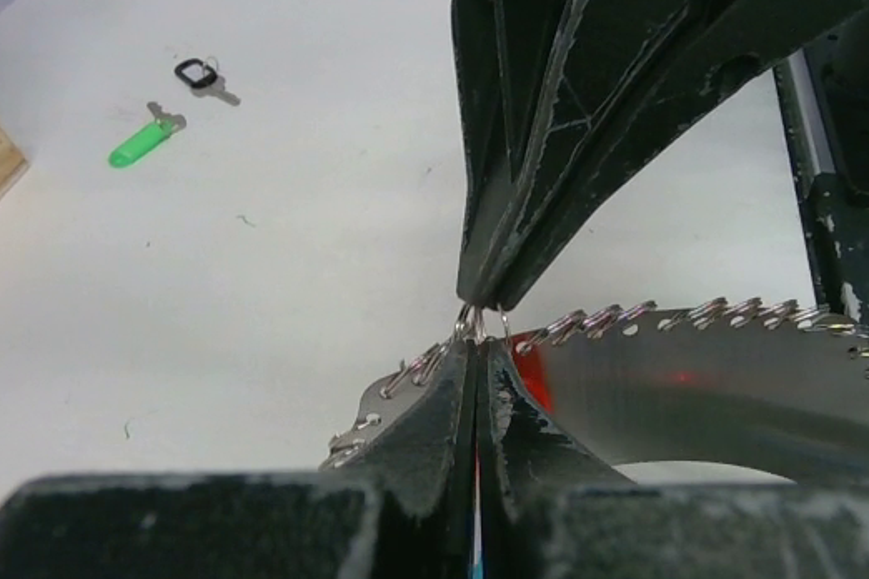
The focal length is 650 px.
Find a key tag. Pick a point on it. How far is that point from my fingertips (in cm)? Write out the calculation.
Where the fingertips would meet: pixel (477, 353), depth ≈ 14.9 cm
Key tag: pixel (165, 125), depth ≈ 45.2 cm
Forward = object depth - fingertip depth = 45.2 - 14.9 = 30.3 cm
Right of the fingertips ≈ -22.3 cm
Down from the fingertips ≈ -12.0 cm
Total distance = √(forward² + right² + down²) = √(30.3² + (-22.3)² + (-12.0)²) = 39.5 cm
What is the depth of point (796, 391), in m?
0.18
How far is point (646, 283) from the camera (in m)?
0.32
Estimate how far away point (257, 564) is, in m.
0.03
